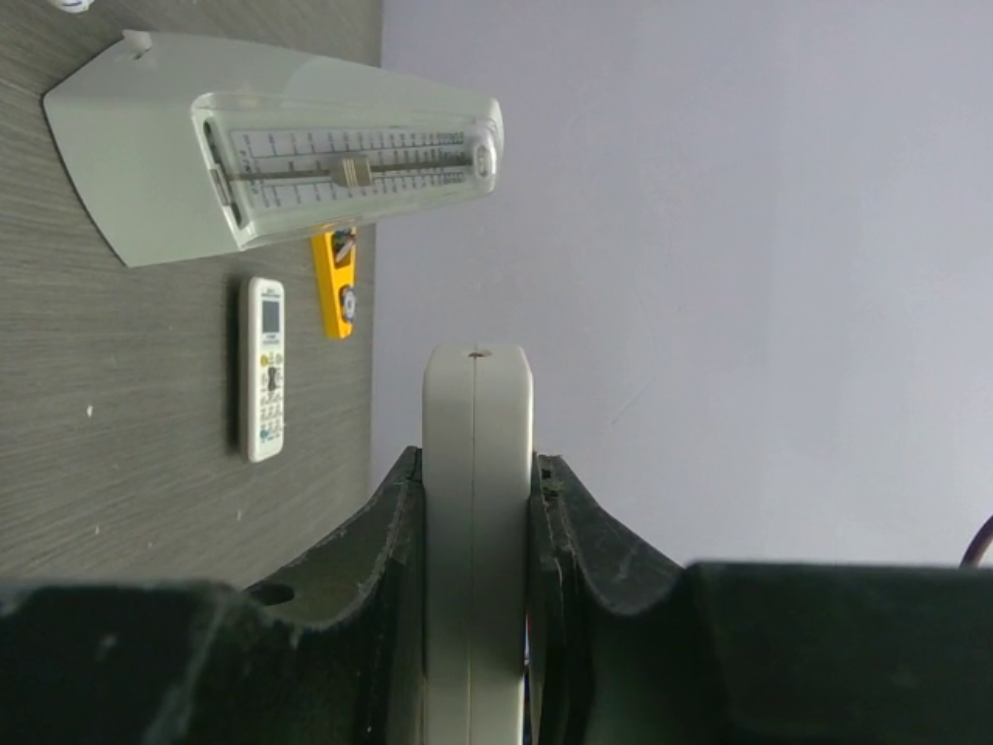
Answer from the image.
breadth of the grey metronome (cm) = 10.0
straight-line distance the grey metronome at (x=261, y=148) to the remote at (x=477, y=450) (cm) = 26.6
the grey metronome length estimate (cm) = 20.2
